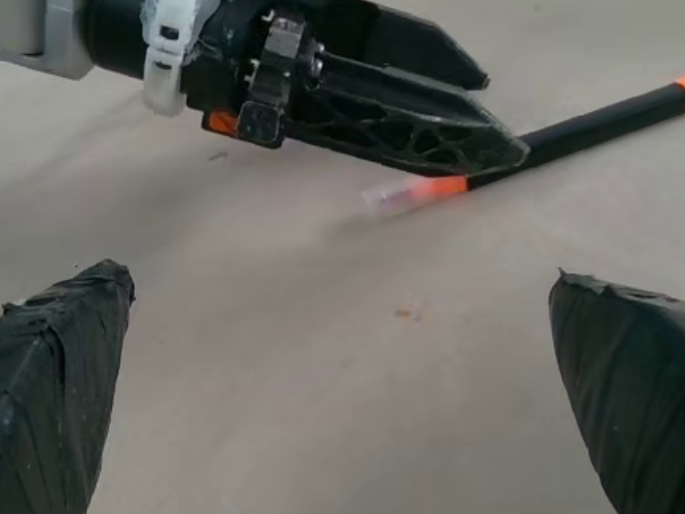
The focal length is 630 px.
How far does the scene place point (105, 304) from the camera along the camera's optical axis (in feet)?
0.285

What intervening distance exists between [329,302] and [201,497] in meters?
0.062

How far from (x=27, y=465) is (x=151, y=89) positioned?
0.130 meters

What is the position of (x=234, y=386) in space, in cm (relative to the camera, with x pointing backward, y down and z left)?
(-16.4, 3.4, 2.9)

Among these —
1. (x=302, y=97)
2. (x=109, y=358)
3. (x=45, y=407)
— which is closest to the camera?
(x=45, y=407)

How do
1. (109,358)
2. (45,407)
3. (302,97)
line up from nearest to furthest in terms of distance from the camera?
1. (45,407)
2. (109,358)
3. (302,97)

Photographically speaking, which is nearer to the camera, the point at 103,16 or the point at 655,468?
the point at 655,468

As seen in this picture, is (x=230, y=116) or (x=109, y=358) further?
(x=230, y=116)

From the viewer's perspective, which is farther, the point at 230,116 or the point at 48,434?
the point at 230,116

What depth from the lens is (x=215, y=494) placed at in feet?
0.472

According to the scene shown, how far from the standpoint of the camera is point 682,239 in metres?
0.171

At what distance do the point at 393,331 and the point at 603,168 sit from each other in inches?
3.27

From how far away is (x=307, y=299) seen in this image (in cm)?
17.9

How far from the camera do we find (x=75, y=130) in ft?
0.914

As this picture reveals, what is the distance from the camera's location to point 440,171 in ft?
0.626

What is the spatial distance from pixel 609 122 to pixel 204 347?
0.140 metres

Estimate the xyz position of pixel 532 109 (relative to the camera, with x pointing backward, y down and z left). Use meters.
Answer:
(-0.219, -0.050, -0.064)

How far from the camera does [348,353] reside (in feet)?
0.544

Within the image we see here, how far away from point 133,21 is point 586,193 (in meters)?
0.139

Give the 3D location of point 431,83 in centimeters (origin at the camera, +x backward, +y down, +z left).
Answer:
(-18.2, -5.0, -2.5)

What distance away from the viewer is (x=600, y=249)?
173mm

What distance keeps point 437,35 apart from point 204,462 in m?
0.153

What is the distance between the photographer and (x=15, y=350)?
65 millimetres
